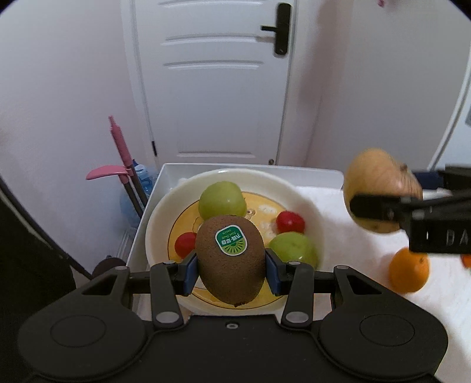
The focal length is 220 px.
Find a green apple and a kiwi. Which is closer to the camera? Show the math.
Green apple: at (223, 198), depth ≈ 23.7 cm
Kiwi: at (229, 242), depth ≈ 13.0 cm
Depths: 13.0 < 23.7
Answer: kiwi
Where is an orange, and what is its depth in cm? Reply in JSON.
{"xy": [409, 269], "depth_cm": 18.5}
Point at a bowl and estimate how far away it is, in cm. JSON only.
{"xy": [268, 194], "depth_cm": 29.9}
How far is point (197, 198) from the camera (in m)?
0.29
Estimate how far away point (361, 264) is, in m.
0.24
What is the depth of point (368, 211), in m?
0.13
